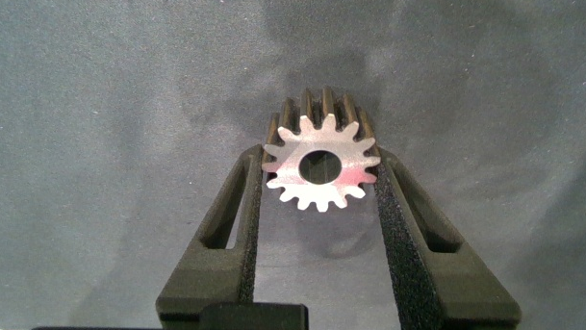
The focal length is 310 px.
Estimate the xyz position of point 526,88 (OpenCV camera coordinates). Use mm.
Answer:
(88, -29, 117)

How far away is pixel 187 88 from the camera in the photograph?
120 millimetres

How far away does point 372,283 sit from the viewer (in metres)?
0.189

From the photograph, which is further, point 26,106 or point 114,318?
point 114,318

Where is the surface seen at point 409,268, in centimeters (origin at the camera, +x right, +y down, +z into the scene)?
(3.1, 2.8, 8.3)

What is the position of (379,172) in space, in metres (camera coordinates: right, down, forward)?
(0.032, 0.003, 0.115)

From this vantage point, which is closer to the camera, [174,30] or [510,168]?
[174,30]

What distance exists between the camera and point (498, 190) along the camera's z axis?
0.146 meters

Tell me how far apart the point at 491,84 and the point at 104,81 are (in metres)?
0.147

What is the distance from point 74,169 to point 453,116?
0.170 meters

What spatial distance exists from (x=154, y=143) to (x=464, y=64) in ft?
0.417

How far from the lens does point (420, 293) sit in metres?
0.075

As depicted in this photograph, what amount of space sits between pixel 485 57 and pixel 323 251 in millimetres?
119

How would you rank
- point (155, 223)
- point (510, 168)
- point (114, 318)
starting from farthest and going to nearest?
point (114, 318) → point (155, 223) → point (510, 168)

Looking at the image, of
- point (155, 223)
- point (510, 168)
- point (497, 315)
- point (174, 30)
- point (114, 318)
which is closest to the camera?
point (497, 315)

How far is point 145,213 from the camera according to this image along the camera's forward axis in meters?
0.160

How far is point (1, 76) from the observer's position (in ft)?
0.392

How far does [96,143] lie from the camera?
136 millimetres

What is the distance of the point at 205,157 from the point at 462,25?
111 millimetres

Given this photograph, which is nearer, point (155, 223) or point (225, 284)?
point (225, 284)

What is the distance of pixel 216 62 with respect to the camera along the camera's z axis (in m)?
0.114

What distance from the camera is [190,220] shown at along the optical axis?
0.532 ft

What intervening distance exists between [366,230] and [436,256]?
8.9cm
